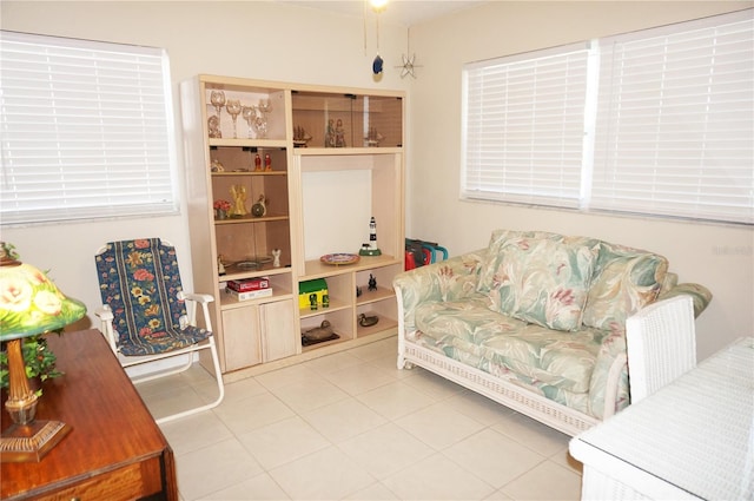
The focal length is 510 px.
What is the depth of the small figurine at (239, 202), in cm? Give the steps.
Endpoints: (238, 184), (239, 217)
True span ≈ 22.7 cm
Span in pixels = √((239 − 238)² + (217 − 184)²) = 33 px
Depth = focal length × true span / span in pixels = 510 × 22.7 / 33 = 350.8 cm
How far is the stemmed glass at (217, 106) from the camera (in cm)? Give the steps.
Endpoints: (221, 90), (219, 122)
True span ≈ 20.6 cm
Span in pixels = √((221 − 219)² + (122 − 90)²) = 32 px
Depth = focal length × true span / span in pixels = 510 × 20.6 / 32 = 328.3 cm
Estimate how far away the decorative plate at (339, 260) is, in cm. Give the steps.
Endpoints: (319, 259), (359, 259)
True span ≈ 31.7 cm
Span in pixels = 359 − 319 = 40 px
Depth = focal length × true span / span in pixels = 510 × 31.7 / 40 = 404.2 cm
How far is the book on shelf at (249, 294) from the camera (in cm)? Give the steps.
Endpoints: (225, 292), (272, 291)
True span ≈ 32.3 cm
Span in pixels = √((272 − 225)² + (292 − 291)²) = 47 px
Depth = focal length × true span / span in pixels = 510 × 32.3 / 47 = 350.5 cm
